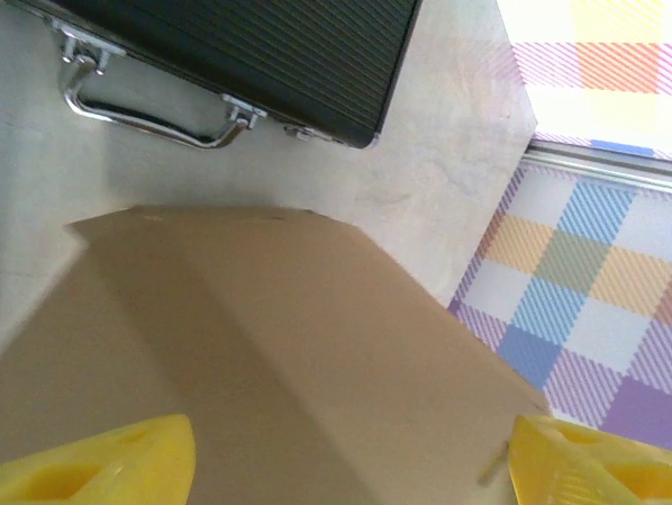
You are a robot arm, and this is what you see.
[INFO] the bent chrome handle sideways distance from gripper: Left: 2.7in
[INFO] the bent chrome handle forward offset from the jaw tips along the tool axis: 9.1in
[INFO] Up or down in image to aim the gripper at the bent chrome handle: Up
